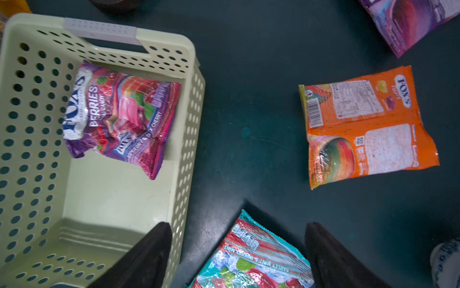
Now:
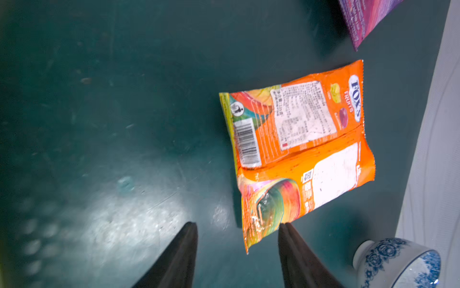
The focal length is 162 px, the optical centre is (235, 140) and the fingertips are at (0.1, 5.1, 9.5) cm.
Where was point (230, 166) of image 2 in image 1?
[301, 132]
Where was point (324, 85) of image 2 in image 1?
[372, 82]
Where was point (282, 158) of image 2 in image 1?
[338, 123]
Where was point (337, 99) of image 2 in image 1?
[384, 90]
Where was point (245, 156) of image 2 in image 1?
[312, 120]
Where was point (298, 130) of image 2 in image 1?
[350, 108]
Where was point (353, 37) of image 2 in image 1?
[395, 50]
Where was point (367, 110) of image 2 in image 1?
[424, 106]
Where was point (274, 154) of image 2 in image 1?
[332, 120]
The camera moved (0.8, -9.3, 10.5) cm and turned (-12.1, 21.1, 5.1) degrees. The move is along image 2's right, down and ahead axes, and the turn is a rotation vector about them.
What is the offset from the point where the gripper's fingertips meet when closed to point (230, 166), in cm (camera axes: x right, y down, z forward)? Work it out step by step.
In image 1: (301, 132)
Lens distortion: small
Corrected for the turn = (301, 132) rotated by (12.1, -21.1, -5.1) degrees = (237, 95)
Shift in y = 95 − 166 = -71 px
Pixels from centre = 95 − 140 = -45 px
Depth = (focal length × move down − pixels from centre × move ahead) / shift = (162 × (-9.3) − (-45) × 10.5) / (-71) = (-1506.6 − (-472.5)) / (-71) = -1034.1 / (-71) = 14.6 cm
Right of the camera ≈ -0.4 cm
Down from the camera ≈ 2.2 cm
Offset = (right, down, depth) − fingertips = (-0.4, 2.2, 14.6) − (0.1, 5.1, 9.5) = (-0.5, -2.9, 5.1) cm
Would the fingertips close on that exact spot? no
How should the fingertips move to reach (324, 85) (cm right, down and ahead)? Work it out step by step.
In image 1: (372, 82)
Lens distortion: small, but non-square pixels can throw off triangulation
Depth by eye ≈ 15.3 cm
Right of the camera ≈ 8.4 cm
Down from the camera ≈ -4.9 cm
Offset = (right, down, depth) − fingertips = (8.4, -4.9, 15.3) − (0.1, 5.1, 9.5) = (8.3, -10.0, 5.8) cm
Would the fingertips close on that exact spot? no
